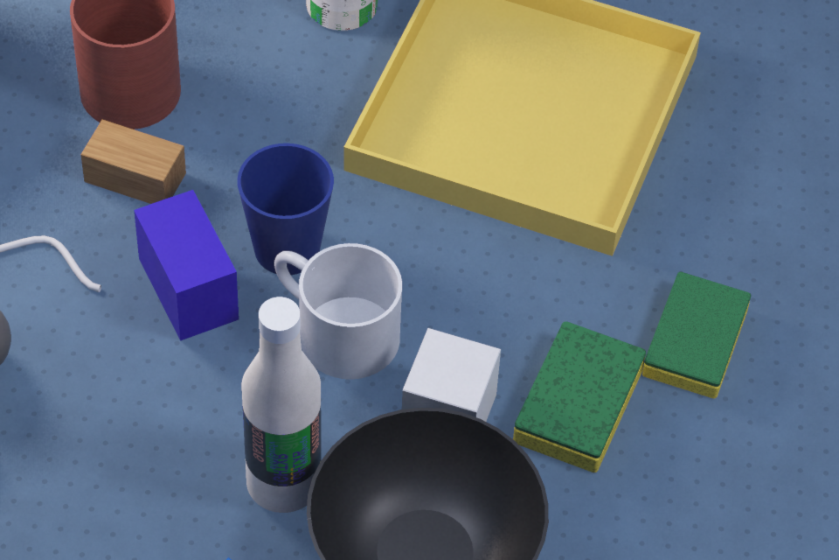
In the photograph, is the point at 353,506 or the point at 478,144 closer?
the point at 353,506

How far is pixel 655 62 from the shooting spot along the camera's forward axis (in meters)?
2.242

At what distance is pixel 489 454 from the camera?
193.8 centimetres

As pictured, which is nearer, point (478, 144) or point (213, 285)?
point (213, 285)

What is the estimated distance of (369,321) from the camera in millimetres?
1972

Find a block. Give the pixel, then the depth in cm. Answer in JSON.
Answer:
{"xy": [187, 264], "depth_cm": 201.0}

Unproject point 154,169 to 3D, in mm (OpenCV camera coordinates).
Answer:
(-228, -95, 2104)

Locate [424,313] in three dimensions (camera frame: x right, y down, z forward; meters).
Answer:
(0.004, 0.028, 2.071)

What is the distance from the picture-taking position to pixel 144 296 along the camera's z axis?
2.073 m

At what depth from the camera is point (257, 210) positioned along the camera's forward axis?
2.012 meters

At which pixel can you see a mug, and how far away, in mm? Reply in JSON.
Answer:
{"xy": [346, 308], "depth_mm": 2067}

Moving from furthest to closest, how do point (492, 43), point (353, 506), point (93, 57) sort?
1. point (492, 43)
2. point (93, 57)
3. point (353, 506)

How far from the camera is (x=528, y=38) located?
2255 millimetres

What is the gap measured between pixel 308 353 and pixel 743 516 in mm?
381

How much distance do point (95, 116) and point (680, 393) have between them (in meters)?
0.578

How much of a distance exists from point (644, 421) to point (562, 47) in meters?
0.408

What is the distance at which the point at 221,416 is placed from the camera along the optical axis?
2.004 metres

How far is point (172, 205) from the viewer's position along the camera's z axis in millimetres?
2046

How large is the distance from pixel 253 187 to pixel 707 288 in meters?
0.392
